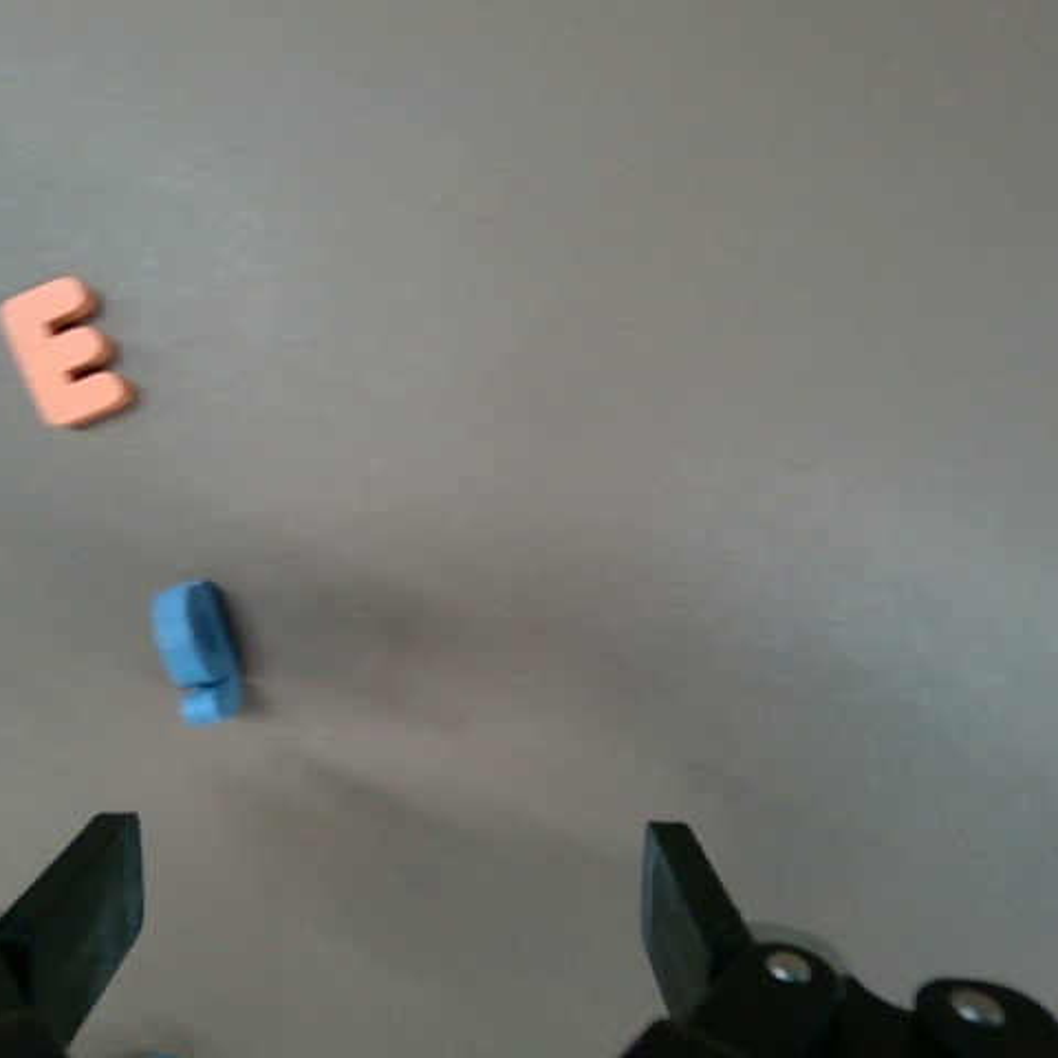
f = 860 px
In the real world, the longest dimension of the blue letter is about 3.3 cm.
